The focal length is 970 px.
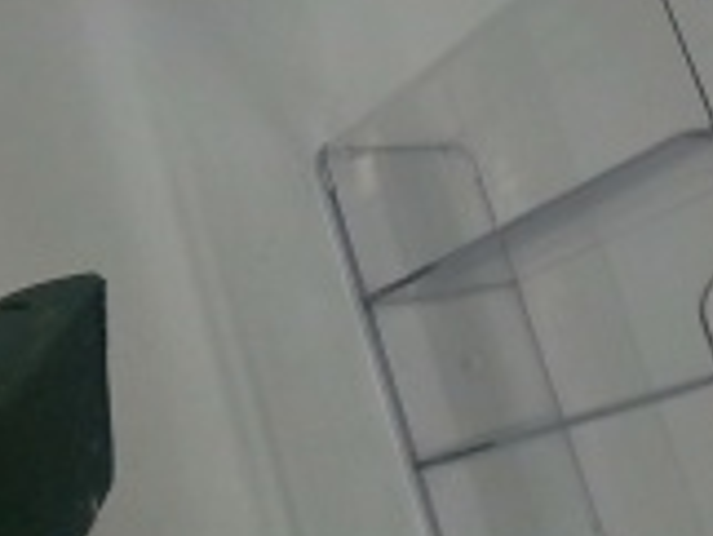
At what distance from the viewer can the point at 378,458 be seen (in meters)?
0.223

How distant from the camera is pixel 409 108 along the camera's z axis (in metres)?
0.220

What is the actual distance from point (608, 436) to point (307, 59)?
128mm

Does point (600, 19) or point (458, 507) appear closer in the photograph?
point (600, 19)

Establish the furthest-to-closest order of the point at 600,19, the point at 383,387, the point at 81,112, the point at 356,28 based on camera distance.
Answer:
1. the point at 356,28
2. the point at 383,387
3. the point at 81,112
4. the point at 600,19

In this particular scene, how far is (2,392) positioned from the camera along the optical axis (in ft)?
0.238

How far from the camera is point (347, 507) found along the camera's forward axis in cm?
21.3

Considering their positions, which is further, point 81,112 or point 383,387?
point 383,387

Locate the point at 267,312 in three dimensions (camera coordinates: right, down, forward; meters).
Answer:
(-0.020, 0.010, 0.219)

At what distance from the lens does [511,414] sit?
8.04 inches

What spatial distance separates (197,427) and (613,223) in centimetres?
9.2

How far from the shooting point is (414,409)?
228mm

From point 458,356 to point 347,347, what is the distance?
28mm

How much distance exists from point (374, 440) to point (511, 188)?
0.222 feet

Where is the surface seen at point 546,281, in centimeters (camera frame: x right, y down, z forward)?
(3.8, 0.3, 19.4)

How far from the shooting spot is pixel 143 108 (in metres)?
0.219

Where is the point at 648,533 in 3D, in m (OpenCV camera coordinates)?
(0.055, 0.050, 0.181)

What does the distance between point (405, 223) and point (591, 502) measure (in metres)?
0.075

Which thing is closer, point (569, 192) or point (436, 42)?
point (569, 192)

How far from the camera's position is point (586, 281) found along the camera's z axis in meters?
0.186

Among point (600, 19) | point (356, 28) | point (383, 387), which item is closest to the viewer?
point (600, 19)

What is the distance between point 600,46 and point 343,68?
9.7cm

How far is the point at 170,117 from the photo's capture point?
222 mm
